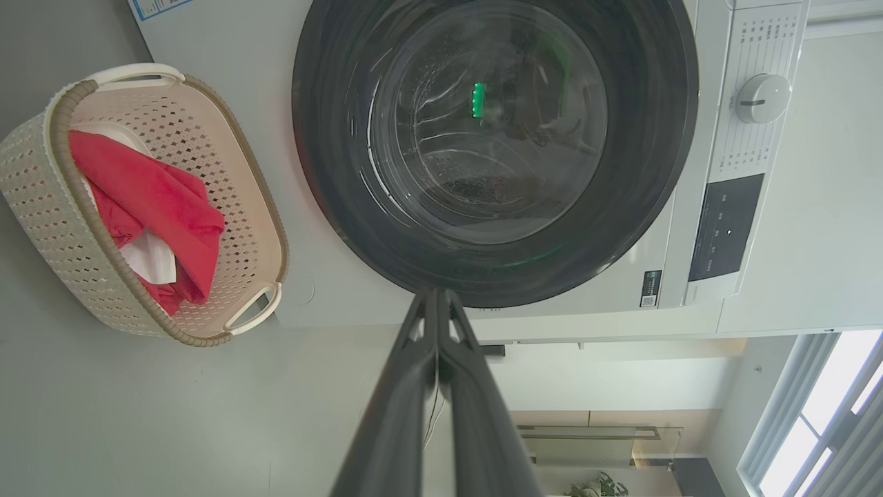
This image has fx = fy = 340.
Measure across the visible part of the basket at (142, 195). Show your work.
Actual size ~ 26.6 cm
Endpoints: (74, 84), (230, 338)
Size in the image = sqrt((230 - 74)**2 + (338 - 84)**2) = 298 px
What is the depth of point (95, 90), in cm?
25.6
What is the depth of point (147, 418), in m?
0.40
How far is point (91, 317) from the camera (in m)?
0.35
